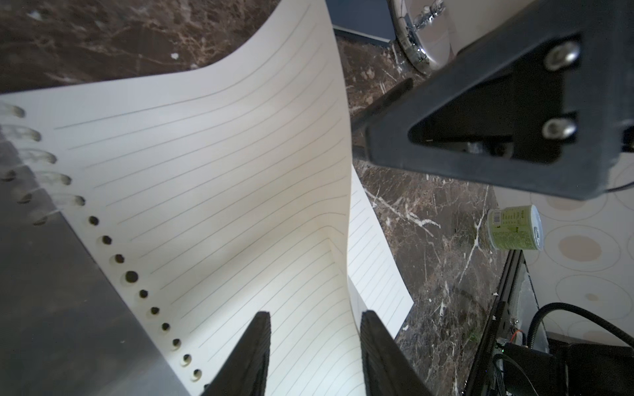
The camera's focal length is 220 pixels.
The small white notebook at pixel (192, 169) sits on which side of the fingers, left or right?

That's left.

Determine the axial distance between the fingertips and the small white notebook at pixel (192, 169).

Roughly 6.2 cm ahead of the tips.

In the image, to point at the small white notebook at pixel (192, 169), up or down for the end effector?

Needs to go up.

